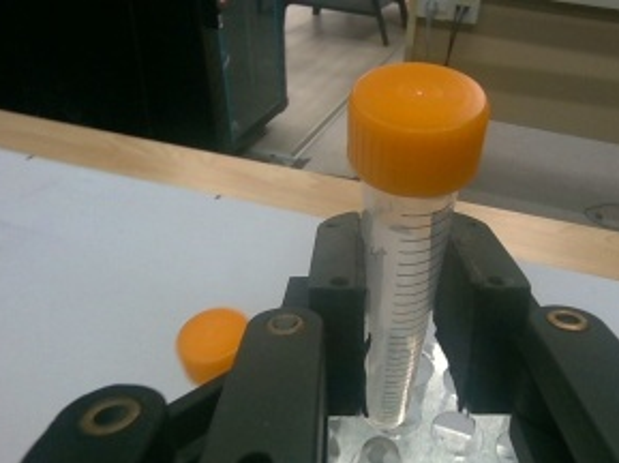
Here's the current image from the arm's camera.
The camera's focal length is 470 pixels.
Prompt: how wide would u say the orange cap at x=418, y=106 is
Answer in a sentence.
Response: The width of the orange cap at x=418, y=106 is 0.7 inches.

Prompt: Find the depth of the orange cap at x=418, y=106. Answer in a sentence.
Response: The distance from the camera to the orange cap at x=418, y=106 is 2.2 inches.

